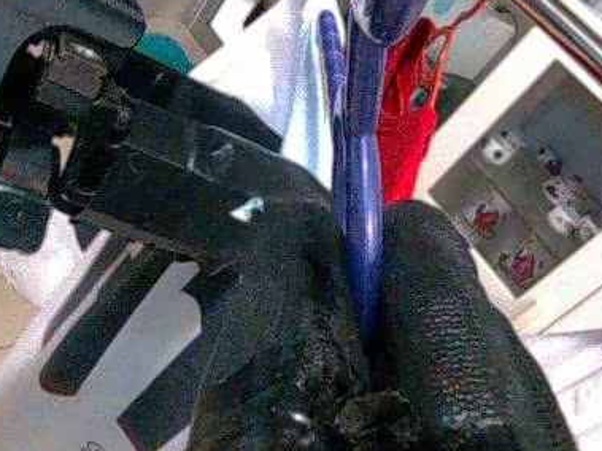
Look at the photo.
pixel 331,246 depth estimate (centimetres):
8
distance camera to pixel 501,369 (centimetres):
6
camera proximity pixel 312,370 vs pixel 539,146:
pixel 312,370
